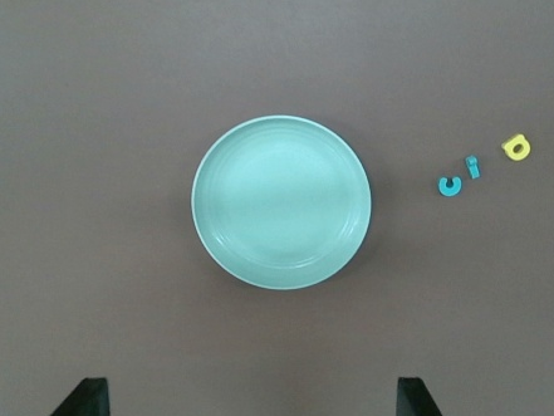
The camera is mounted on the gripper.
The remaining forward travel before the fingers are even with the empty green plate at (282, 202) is sixteen inches.
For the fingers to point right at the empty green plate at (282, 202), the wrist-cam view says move up.
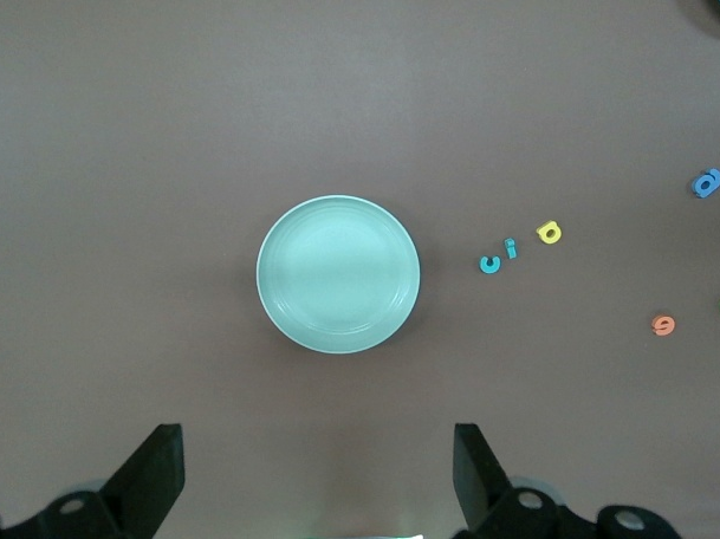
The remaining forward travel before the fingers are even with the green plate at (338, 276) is sixteen inches.
